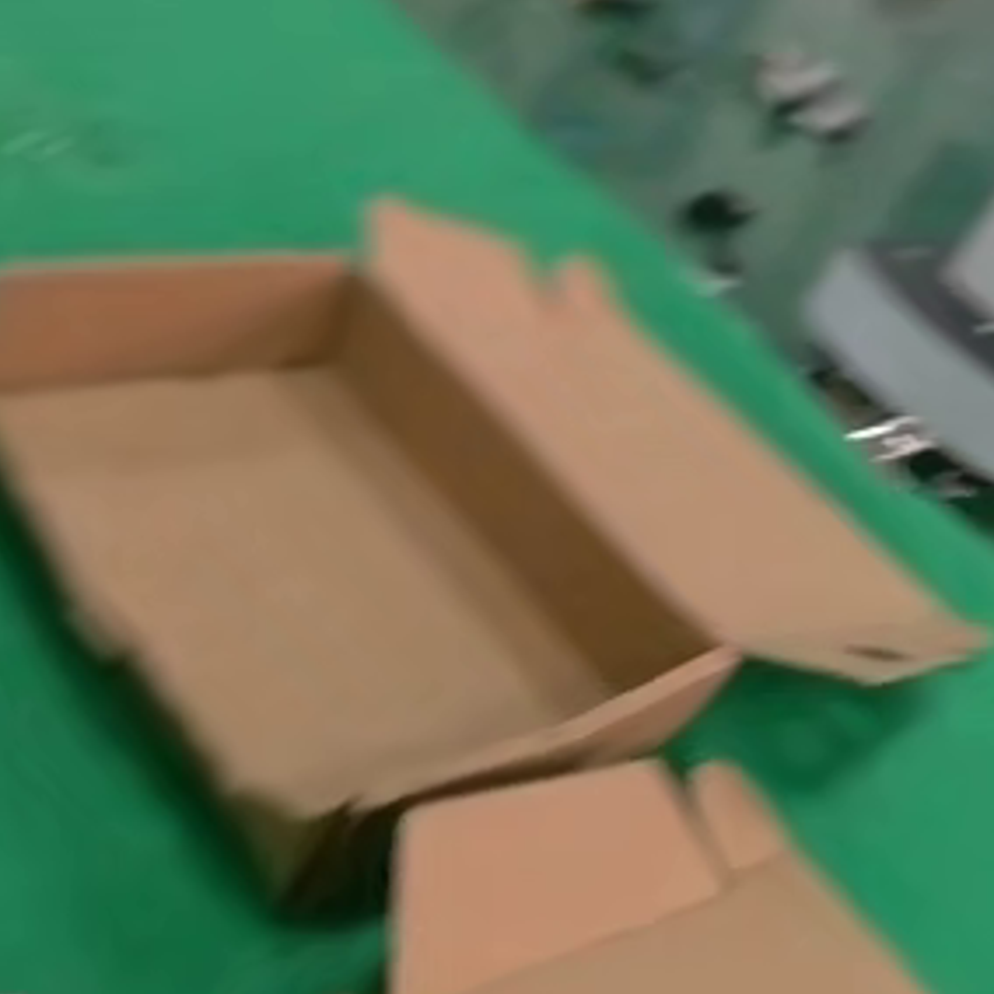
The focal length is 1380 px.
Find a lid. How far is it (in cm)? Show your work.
Location: (705, 509)
Endpoints: (385, 203), (894, 679)
Size in the image = sqrt((894 - 385)^2 + (679 - 203)^2) = 697 px
Real size: about 31.7 cm
Distance from the camera = focal length * real size / size in the image = 1380 * 31.7 / 697 = 62.8 cm
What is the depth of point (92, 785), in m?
0.412
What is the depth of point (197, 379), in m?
0.586
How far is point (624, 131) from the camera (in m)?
3.445
